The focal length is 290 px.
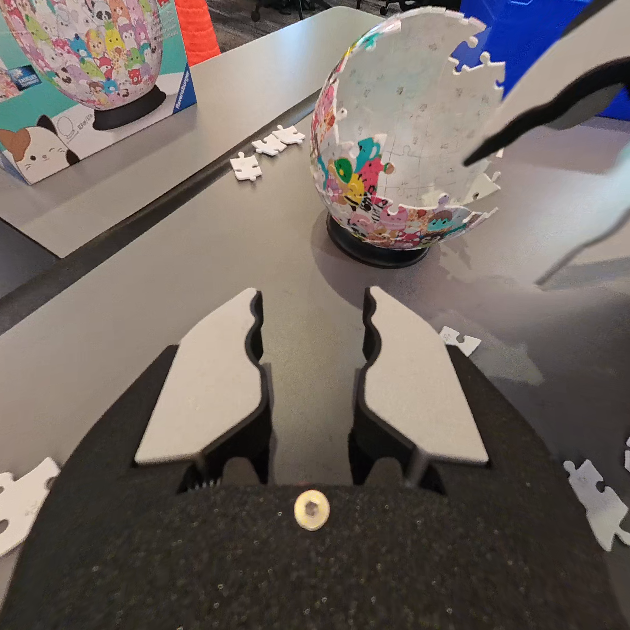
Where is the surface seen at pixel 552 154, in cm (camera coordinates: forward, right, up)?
(33.4, 28.0, 19.0)

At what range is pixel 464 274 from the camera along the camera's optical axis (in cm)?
22.8

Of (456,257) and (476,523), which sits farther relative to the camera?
(456,257)

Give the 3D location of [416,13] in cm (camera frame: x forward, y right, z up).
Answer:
(14.6, 5.2, 15.6)

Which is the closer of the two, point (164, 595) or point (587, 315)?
point (164, 595)

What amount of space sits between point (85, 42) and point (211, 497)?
334mm

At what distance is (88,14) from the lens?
0.21m

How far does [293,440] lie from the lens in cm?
15.7

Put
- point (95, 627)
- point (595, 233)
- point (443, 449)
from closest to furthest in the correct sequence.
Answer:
point (95, 627) → point (443, 449) → point (595, 233)

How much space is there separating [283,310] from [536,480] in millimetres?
159

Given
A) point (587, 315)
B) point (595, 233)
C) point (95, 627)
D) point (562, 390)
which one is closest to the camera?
point (95, 627)

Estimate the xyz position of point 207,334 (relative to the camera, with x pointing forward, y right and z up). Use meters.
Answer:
(0.096, -0.037, -0.006)

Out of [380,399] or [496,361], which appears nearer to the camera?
[380,399]

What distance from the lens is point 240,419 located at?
6.9cm

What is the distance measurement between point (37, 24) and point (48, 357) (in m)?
0.23

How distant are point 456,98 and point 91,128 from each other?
300 millimetres

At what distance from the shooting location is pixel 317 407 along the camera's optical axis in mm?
167

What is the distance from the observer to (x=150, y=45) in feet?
0.84

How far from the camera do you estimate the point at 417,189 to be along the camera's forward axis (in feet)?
0.66

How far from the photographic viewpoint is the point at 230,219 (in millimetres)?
236

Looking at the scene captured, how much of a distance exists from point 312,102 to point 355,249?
244mm

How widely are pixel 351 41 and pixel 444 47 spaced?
0.41m

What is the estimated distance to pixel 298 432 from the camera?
0.16m
